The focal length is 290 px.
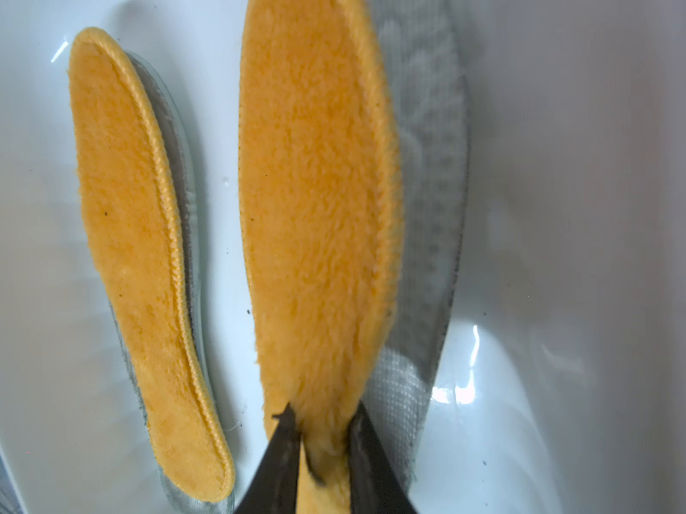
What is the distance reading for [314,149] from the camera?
83mm

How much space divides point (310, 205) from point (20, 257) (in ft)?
0.573

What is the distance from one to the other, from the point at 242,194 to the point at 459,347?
0.101 m

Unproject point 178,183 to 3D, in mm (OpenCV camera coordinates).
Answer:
(-76, -32, 129)

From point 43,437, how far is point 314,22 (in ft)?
0.749

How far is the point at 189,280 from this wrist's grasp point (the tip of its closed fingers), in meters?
0.092

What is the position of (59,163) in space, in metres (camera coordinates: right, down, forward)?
(-0.163, -0.050, 0.155)

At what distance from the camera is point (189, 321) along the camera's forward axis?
143mm

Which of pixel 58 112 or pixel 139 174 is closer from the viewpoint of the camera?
pixel 139 174

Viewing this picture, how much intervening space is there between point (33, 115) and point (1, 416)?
0.483 feet

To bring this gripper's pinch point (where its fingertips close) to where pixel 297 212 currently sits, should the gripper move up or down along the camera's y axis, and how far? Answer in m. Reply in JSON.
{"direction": "up", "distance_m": 0.062}

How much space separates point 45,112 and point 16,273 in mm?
83

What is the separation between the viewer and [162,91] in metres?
0.124

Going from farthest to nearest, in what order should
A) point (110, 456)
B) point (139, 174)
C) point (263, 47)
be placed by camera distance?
1. point (110, 456)
2. point (139, 174)
3. point (263, 47)

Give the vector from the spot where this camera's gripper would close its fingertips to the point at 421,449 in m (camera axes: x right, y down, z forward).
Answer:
(0.040, 0.030, 0.035)

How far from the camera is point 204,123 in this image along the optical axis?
123mm

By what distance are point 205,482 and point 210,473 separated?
1.0 centimetres

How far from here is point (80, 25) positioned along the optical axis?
13.2 cm

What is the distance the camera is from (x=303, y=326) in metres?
0.086

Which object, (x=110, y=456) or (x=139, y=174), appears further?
(x=110, y=456)

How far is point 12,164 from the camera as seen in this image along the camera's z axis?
5.51 inches

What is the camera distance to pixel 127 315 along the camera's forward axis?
0.153m

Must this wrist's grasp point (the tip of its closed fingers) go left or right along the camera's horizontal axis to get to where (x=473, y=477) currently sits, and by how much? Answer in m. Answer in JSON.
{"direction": "right", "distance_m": 0.059}

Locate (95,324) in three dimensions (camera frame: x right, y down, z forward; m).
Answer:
(-0.154, 0.039, 0.170)

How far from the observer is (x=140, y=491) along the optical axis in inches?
7.12

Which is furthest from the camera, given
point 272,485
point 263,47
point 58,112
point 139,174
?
point 58,112
